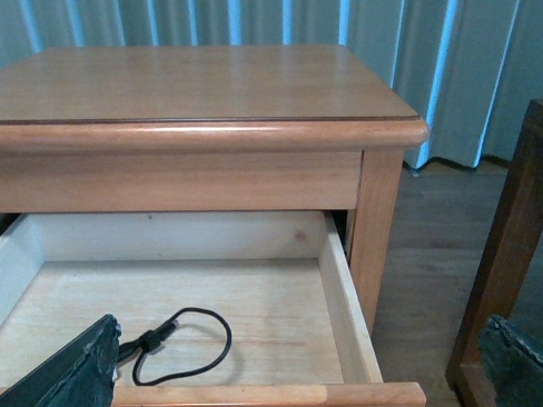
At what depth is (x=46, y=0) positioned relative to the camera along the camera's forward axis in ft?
4.275

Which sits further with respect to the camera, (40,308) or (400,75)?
(400,75)

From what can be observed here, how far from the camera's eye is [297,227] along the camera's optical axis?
1.674 feet

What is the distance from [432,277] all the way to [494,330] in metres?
0.999

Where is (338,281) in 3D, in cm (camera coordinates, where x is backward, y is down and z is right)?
(-41.2, 7.3, 6.2)

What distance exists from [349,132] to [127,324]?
0.945 ft

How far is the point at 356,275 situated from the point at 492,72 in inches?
48.36

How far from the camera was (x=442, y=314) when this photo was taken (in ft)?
2.995

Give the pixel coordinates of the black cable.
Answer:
(152, 338)

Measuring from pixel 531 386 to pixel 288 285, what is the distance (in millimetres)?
418

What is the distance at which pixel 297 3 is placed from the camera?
1.344m

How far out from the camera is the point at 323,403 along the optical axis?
242 mm

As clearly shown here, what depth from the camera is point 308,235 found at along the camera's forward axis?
0.516m

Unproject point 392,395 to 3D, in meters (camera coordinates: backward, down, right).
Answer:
(-0.244, 0.108, 0.068)

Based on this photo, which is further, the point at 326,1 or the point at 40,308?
the point at 326,1

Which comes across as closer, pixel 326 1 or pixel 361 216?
pixel 361 216

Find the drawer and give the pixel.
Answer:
(233, 399)

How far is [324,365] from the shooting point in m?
0.395

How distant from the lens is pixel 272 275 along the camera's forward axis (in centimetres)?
50.9
